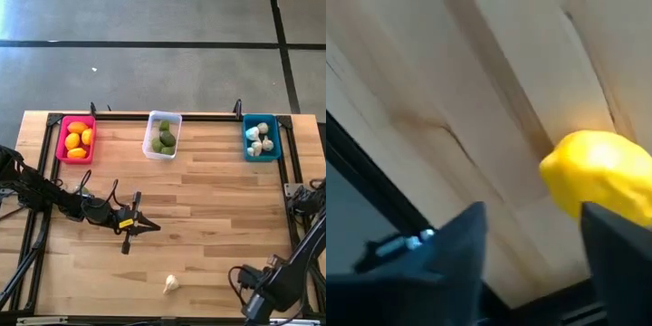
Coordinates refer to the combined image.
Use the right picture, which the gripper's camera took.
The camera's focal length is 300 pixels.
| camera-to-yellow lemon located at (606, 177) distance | 14.1cm |
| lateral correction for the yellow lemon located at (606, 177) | Right 3.5cm |
